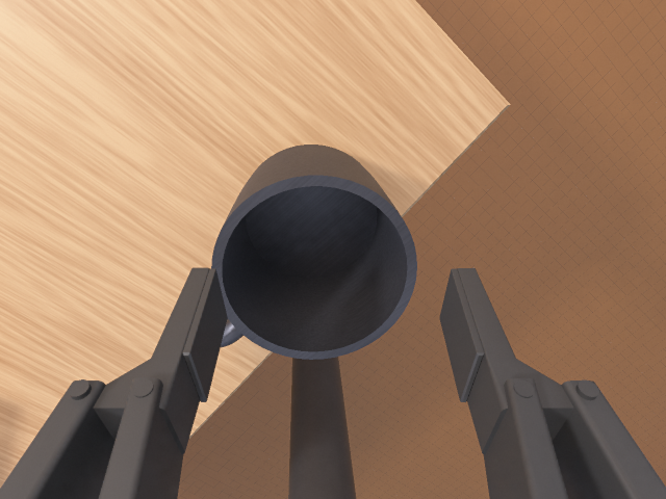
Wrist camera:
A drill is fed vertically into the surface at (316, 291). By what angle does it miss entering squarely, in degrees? 88 deg
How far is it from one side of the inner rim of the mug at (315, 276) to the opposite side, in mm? 72 mm
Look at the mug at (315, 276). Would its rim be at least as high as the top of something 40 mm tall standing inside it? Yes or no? yes
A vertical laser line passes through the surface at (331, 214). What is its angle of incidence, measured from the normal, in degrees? 0 deg
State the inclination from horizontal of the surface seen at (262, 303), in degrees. 89 deg
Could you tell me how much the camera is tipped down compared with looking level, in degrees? 66 deg
